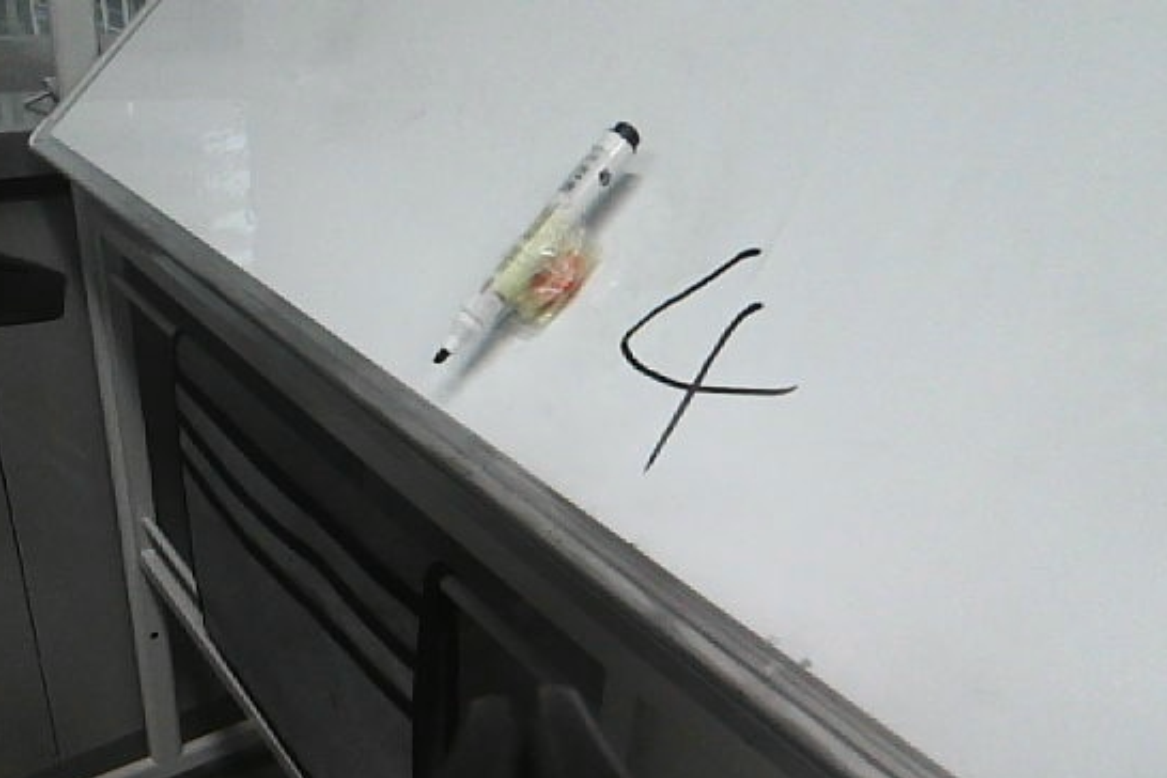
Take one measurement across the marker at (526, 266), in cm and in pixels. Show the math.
Real size: about 11.8 cm
Opposite edges: (461, 347), (636, 132)
Apparent size = sqrt((636 - 461)^2 + (347 - 132)^2) = 277 px
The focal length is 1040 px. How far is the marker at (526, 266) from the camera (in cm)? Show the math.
Depth = focal length * real size / apparent size = 1040 * 11.8 / 277 = 44.3 cm
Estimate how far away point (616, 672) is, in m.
0.417
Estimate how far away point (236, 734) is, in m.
1.420
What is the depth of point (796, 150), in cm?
42.2
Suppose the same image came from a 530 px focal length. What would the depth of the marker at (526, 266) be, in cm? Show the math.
Depth = focal length * real size / apparent size = 530 * 11.8 / 277 = 22.6 cm
